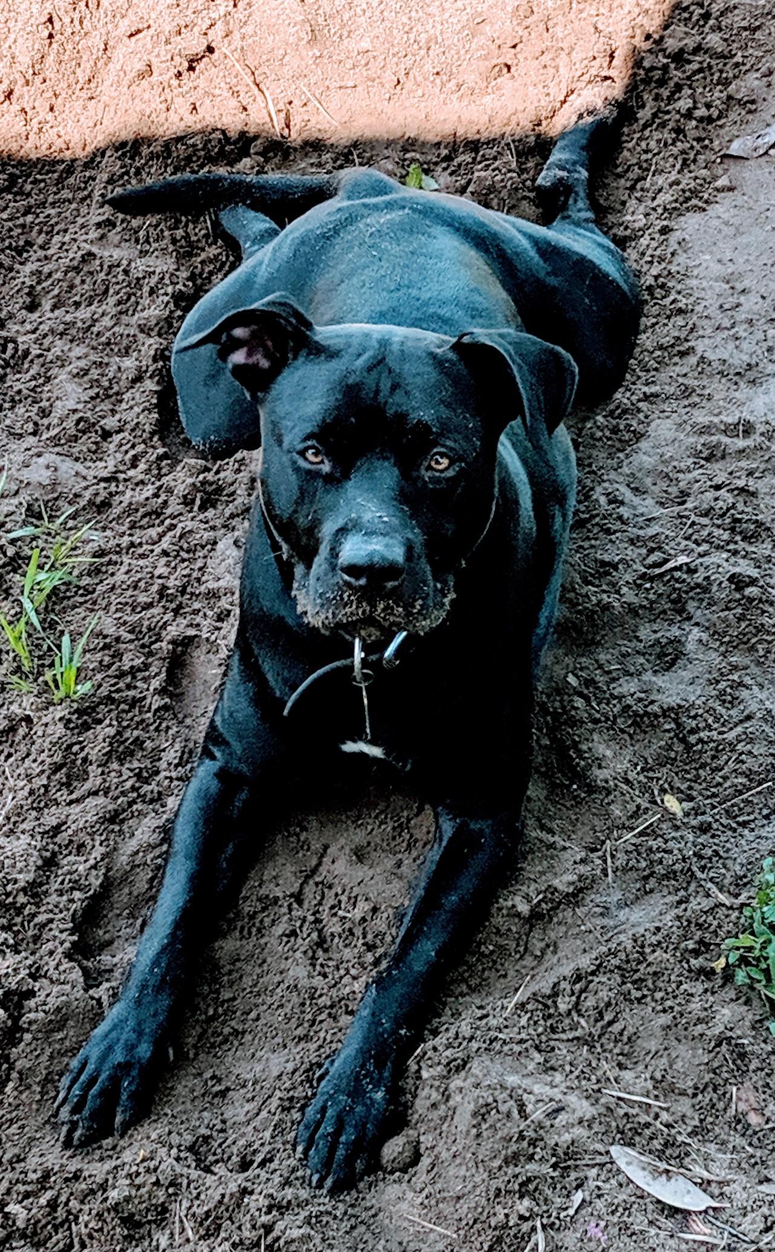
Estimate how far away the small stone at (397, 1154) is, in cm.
286.5
